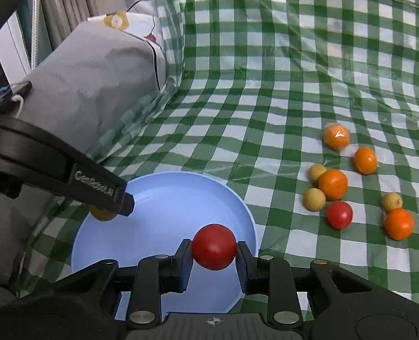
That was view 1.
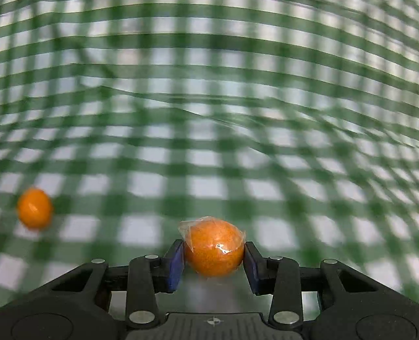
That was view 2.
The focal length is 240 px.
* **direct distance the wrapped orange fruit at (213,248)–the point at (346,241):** 15.9 cm
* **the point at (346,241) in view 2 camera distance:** 20.3 cm
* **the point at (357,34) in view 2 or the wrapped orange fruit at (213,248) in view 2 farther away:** the point at (357,34) in view 2
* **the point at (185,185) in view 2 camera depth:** 24.8 cm
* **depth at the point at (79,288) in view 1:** 7.0 cm
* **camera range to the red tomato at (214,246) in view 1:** 12.6 cm
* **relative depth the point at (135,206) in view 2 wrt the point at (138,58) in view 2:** -16.1 cm
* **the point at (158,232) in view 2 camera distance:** 20.0 cm
